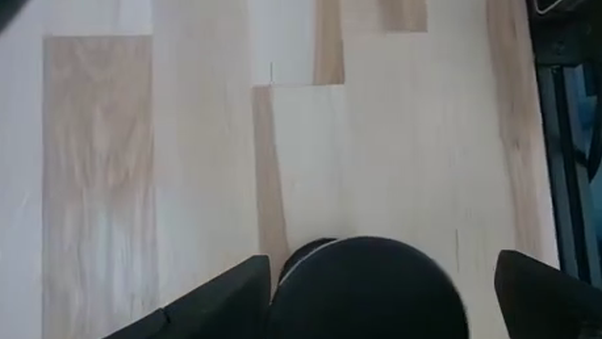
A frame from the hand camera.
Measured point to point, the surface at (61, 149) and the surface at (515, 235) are 21 cm apart.
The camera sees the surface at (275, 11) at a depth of 21 cm.
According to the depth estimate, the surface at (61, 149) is 20 cm from the camera.
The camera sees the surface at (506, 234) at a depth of 19 cm.
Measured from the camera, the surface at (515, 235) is 19 cm away.
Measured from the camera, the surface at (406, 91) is 20 cm away.
